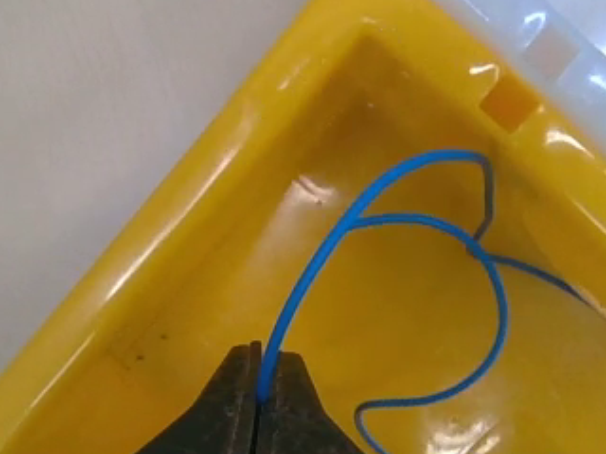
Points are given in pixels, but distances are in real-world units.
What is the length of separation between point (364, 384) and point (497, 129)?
0.100 metres

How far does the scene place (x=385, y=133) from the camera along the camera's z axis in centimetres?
19.0

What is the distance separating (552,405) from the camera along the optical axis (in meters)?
0.195

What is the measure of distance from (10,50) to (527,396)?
0.166m

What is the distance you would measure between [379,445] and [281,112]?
0.113 m

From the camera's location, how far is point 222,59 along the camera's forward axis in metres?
0.196

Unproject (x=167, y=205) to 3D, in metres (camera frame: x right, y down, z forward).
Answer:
(-0.022, -0.003, 0.123)

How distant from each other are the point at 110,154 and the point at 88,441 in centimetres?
8.0

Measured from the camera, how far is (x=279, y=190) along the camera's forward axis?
0.637ft

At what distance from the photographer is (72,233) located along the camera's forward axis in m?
0.202

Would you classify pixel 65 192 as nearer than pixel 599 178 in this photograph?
No

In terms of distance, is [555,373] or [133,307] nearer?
[133,307]

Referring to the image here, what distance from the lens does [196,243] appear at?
0.142 m

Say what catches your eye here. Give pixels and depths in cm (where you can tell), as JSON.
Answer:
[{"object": "yellow bin", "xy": [131, 318], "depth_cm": 13.6}, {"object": "blue wire", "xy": [415, 167]}]

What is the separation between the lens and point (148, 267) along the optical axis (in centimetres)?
12.5

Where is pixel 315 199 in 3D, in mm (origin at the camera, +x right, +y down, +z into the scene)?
(3, -7, 194)

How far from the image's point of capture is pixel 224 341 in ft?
0.652

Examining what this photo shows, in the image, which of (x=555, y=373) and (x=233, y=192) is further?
(x=555, y=373)
